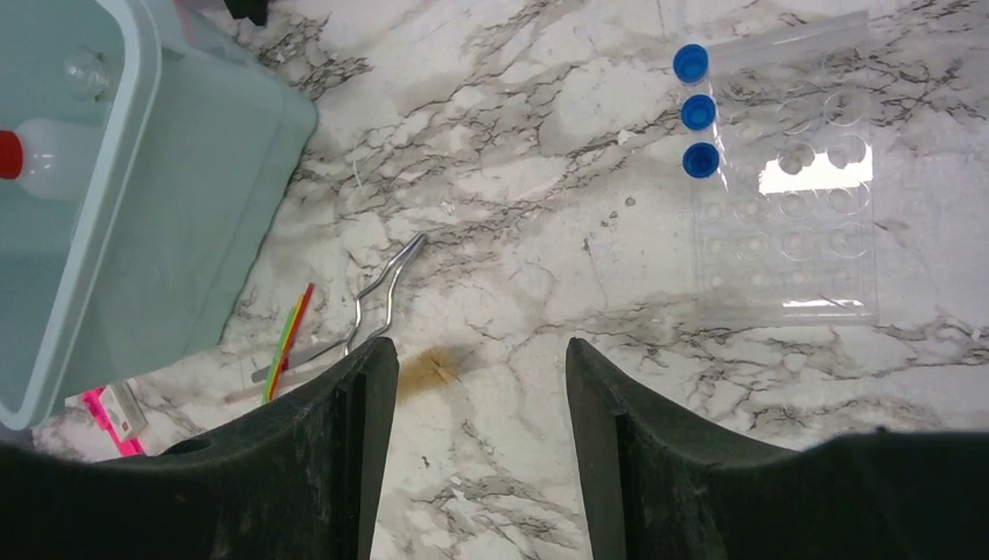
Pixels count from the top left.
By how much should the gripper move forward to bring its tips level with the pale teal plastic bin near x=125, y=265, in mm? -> 122 mm forward.
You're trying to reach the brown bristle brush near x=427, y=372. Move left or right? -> Left for the brown bristle brush near x=427, y=372.
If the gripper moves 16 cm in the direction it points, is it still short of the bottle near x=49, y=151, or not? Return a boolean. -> True
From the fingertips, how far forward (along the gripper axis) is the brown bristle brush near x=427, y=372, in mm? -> About 101 mm.
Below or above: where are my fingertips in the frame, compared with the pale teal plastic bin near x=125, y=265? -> The fingertips appear below the pale teal plastic bin near x=125, y=265 in the frame.
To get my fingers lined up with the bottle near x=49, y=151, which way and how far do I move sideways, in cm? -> Maybe 31.4 cm left.
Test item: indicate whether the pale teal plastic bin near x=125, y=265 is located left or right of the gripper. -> Hmm, left.
